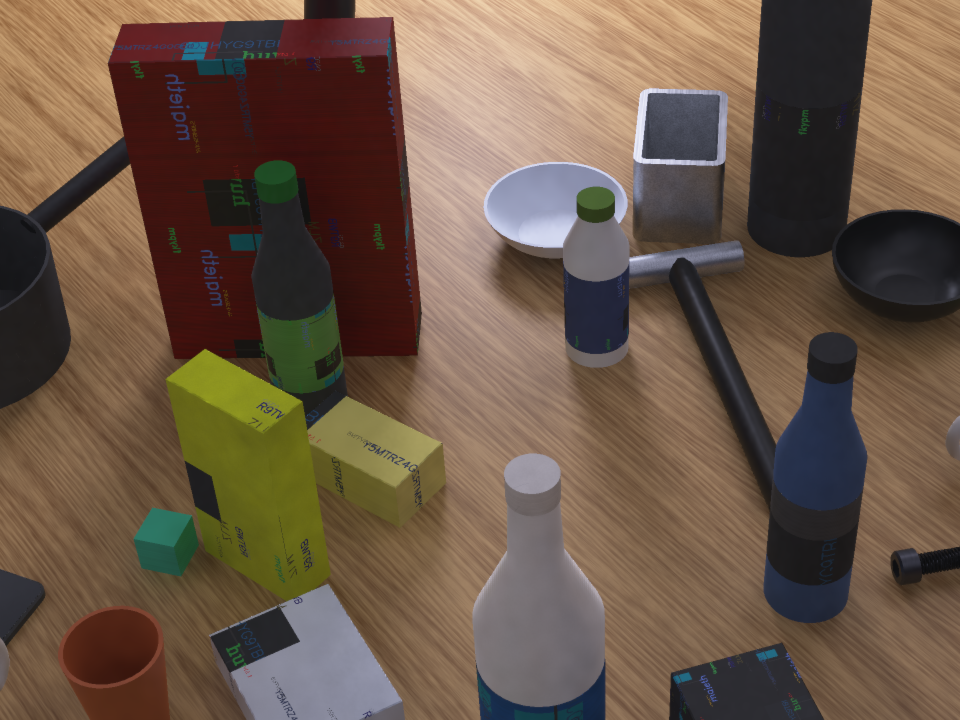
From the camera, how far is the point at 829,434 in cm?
110.2

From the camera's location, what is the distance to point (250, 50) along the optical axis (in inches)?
49.69

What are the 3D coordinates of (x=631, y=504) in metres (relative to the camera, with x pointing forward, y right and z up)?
(1.301, 0.115, -0.109)

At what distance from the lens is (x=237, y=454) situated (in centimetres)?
116.6

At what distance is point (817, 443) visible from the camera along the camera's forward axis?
1.106 metres

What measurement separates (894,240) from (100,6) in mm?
929

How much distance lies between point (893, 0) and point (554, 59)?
14.72 inches

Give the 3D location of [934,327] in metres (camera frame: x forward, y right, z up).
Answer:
(1.434, 0.379, 0.027)

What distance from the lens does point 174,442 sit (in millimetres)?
1378

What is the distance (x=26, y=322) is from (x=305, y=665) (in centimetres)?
41.3

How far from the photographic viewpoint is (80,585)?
4.162 feet

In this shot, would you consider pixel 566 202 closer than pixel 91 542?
No

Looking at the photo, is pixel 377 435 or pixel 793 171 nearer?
pixel 377 435

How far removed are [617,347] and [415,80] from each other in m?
0.480

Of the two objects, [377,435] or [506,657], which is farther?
[377,435]

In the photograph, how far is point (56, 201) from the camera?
146.5 cm

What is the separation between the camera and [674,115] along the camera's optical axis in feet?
5.182
